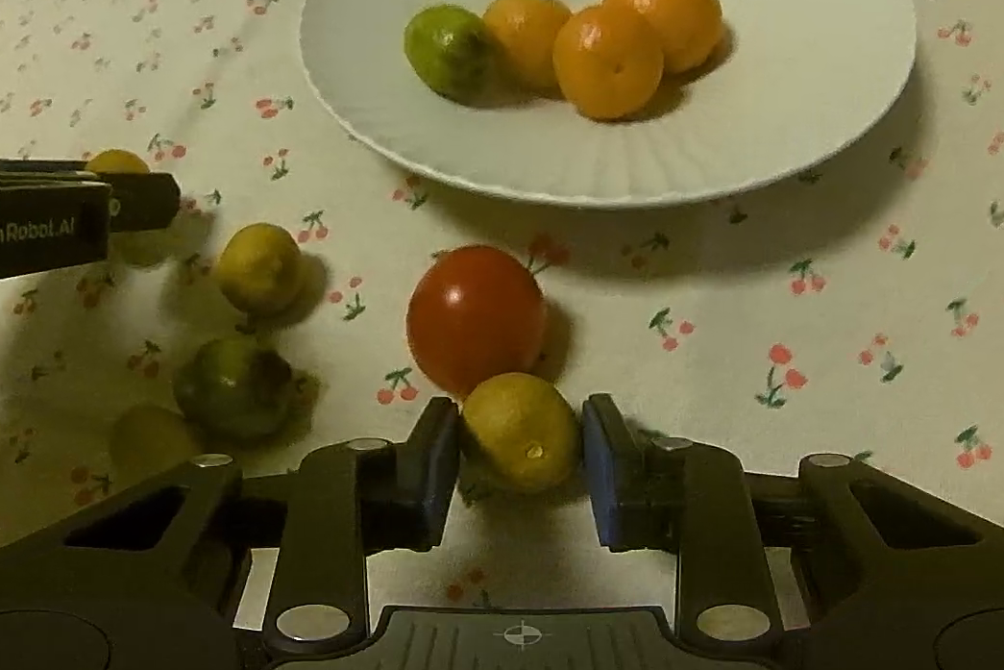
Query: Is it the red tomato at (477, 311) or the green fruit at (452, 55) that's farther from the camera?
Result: green fruit
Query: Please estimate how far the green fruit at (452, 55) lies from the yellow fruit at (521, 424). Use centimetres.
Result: 13
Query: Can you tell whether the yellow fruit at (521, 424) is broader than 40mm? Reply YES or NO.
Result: NO
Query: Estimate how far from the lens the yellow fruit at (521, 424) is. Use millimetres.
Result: 130
